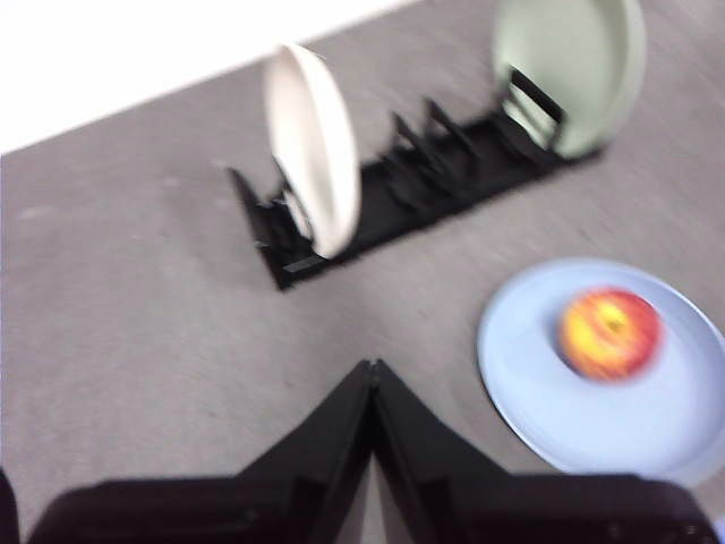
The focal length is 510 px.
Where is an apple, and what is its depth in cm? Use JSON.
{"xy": [610, 331], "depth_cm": 41.4}
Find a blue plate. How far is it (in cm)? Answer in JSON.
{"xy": [655, 424], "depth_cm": 41.3}
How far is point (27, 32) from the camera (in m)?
0.653
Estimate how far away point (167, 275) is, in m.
0.576
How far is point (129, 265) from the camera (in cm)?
59.3
